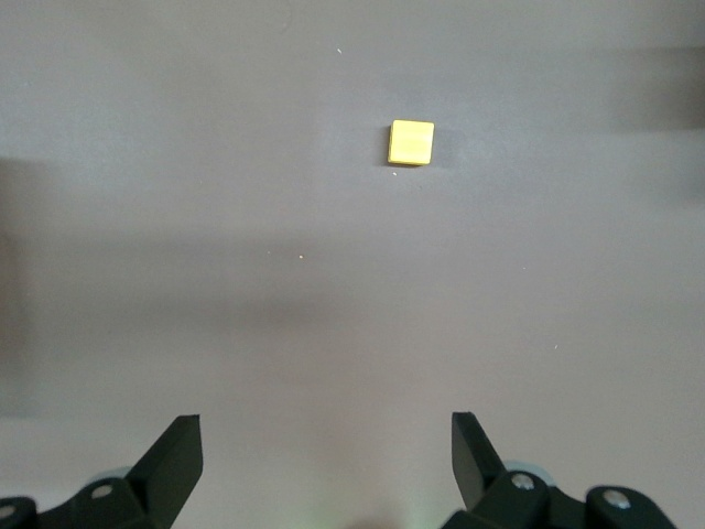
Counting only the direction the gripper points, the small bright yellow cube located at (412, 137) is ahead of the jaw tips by 374 millimeters.
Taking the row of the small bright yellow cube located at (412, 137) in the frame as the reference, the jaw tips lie below it.
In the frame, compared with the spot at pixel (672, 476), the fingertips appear higher.
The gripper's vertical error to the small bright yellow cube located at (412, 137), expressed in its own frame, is 174 millimeters up.
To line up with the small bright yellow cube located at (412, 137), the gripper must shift right.
